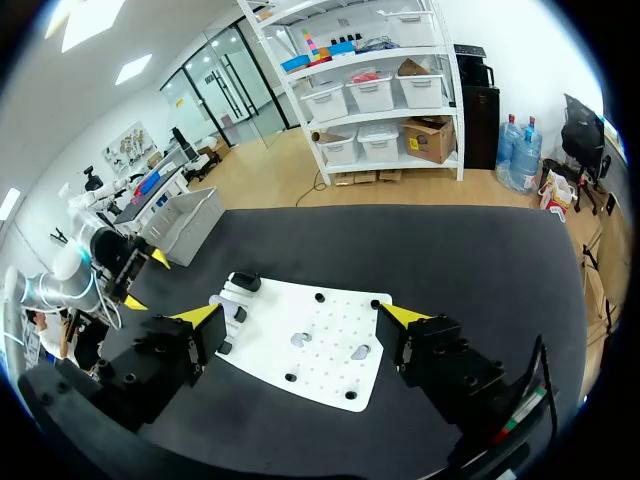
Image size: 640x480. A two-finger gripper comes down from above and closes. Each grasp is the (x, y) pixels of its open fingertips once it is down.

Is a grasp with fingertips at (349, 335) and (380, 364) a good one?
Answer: Yes

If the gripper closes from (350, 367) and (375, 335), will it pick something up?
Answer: No

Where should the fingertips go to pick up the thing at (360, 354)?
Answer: [[353, 341], [372, 362]]

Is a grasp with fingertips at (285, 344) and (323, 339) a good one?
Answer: Yes

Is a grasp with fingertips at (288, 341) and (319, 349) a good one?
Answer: Yes

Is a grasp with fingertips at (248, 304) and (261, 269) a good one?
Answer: Yes

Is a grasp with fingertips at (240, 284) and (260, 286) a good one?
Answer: No

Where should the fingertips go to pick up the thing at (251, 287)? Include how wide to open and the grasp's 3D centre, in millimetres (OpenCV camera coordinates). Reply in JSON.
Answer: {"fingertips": [[231, 287], [270, 286]], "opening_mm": 85, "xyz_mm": [-99, 92, 345]}

